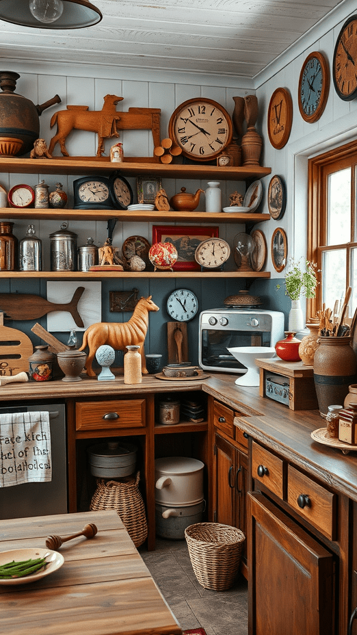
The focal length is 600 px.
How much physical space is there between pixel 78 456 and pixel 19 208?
1.53 m

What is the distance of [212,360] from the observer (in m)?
3.57

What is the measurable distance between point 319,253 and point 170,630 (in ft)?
8.15

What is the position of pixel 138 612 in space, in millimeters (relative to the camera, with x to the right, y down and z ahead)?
(-85, 625, 1262)

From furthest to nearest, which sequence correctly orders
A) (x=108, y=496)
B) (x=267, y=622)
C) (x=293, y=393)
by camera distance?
(x=108, y=496) → (x=293, y=393) → (x=267, y=622)

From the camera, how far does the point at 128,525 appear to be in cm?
314

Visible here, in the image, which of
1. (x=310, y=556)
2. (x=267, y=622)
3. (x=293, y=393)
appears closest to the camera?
(x=310, y=556)

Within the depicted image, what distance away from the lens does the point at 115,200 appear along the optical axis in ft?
12.0

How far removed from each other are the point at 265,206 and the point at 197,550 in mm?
2097

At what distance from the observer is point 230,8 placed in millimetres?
2895

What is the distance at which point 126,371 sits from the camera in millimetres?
3290

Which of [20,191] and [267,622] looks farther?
[20,191]

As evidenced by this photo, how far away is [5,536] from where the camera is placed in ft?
5.59

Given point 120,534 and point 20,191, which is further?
point 20,191

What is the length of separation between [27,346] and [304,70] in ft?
7.14

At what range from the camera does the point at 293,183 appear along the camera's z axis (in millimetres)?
3382

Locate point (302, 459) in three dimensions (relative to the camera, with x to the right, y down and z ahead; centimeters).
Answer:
(36, 41, 173)

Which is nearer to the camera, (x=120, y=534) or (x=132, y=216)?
(x=120, y=534)

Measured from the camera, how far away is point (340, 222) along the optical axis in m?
3.11

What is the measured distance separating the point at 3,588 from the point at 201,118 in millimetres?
3130

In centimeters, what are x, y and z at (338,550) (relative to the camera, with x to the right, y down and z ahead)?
(42, 61, 156)

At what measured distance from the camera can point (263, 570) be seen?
199cm

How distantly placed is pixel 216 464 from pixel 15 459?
105 centimetres
